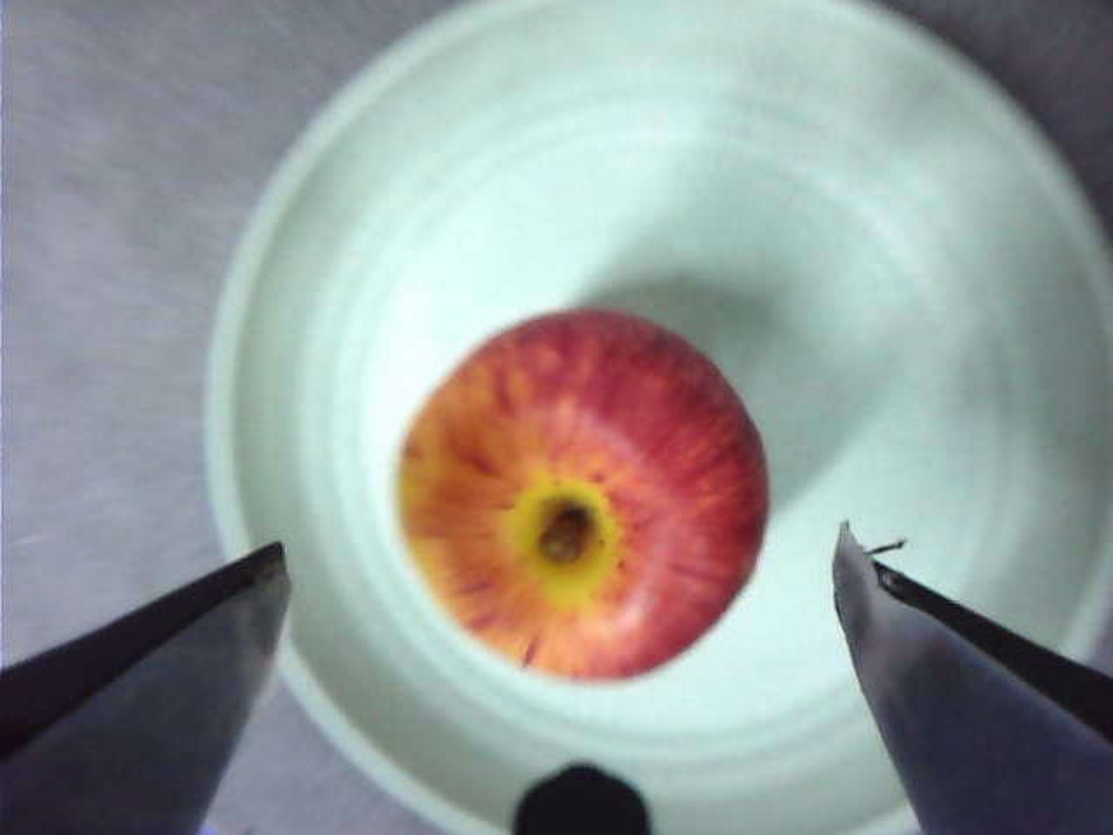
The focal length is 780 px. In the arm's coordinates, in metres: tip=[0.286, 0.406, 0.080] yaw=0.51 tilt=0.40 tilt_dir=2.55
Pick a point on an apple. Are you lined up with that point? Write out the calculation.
Apple: at (585, 491)
Spot straight below the gripper: (569, 566)
Offset right in the image ≈ 0.003 m
Offset up in the image ≈ 0.014 m
Image right, in the arm's axes = (cos(yaw), sin(yaw)) = (cos(0.51), sin(0.51)) = (0.873, 0.488)
Image up, in the arm's axes = (-sin(yaw), cos(yaw)) = (-0.488, 0.873)
Move = offset right * image right + offset up * image up = 0.003 * (0.873, 0.488) + 0.014 * (-0.488, 0.873) = (-0.004, 0.014) m
Target = tip + move = (0.286, 0.406) + (-0.004, 0.014) = (0.282, 0.420) m
Length of the move = sqrt((-0.004)^2 + 0.014^2) = 0.015 m
Lined up (within 0.02 m)? 0.015 < 0.02, so yes
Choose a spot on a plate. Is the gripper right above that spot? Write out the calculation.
Plate: at (350, 313)
Spot straight below the gripper: (569, 566)
Offset right in the image ≈ -0.069 m
Offset up in the image ≈ 0.050 m
Image right, in the arm's axes = (cos(yaw), sin(yaw)) = (cos(0.51), sin(0.51)) = (0.873, 0.488)
Image up, in the arm's axes = (-sin(yaw), cos(yaw)) = (-0.488, 0.873)
Move = offset right * image right + offset up * image up = -0.069 * (0.873, 0.488) + 0.050 * (-0.488, 0.873) = (-0.085, 0.010) m
Target = tip + move = (0.286, 0.406) + (-0.085, 0.010) = (0.201, 0.416) m
Length of the move = sqrt((-0.085)^2 + 0.010^2) = 0.086 m
Lined up (within 0.02 m)? 0.086 >= 0.02, so no
